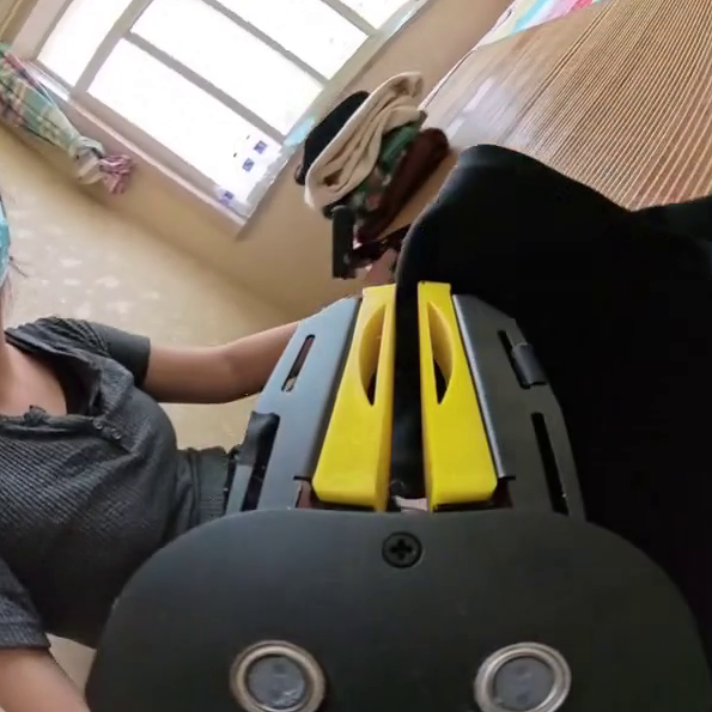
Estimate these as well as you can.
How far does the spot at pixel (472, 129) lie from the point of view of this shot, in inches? About 20.7 inches.
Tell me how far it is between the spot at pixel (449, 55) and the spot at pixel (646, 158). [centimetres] My estimate is 152.2 centimetres.
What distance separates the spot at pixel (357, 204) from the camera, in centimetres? That's 60.3 centimetres.
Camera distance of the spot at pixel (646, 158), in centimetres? 19.2 centimetres or so.
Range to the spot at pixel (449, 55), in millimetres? It's 1093 millimetres away.
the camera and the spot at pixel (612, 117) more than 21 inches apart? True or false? false
